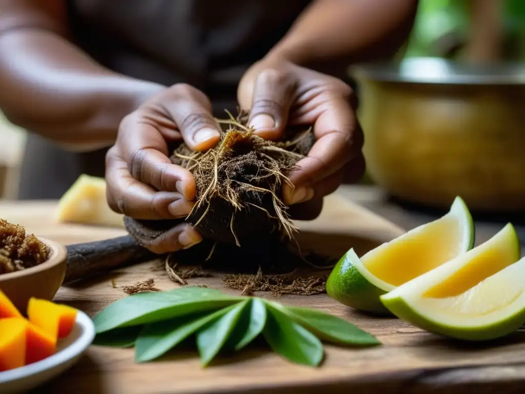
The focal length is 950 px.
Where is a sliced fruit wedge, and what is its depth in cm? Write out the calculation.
Location: (401, 260)
Endpoints: (331, 297), (471, 221)
Span in the image = sqrt((471 - 331)^2 + (297 - 221)^2) = 159 px
Real span ≈ 10.2 cm
Depth = focal length * real span / span in the image = 950 * 10.2 / 159 = 60.9 cm
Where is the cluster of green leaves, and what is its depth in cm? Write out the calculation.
Location: (219, 326)
Endpoints: (95, 318), (377, 341)
Span in the image = sqrt((377 - 95)^2 + (341 - 318)^2) = 283 px
Real span ≈ 15.8 cm
Depth = focal length * real span / span in the image = 950 * 15.8 / 283 = 53.0 cm
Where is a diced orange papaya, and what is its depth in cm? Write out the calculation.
Location: (51, 316)
Endpoints: (27, 306), (73, 326)
Span in the image = sqrt((73 - 27)^2 + (326 - 306)^2) = 50 px
Real span ≈ 2.6 cm
Depth = focal length * real span / span in the image = 950 * 2.6 / 50 = 49.4 cm
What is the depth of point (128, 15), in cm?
85.6
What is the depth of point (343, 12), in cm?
86.6
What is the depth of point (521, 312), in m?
0.527
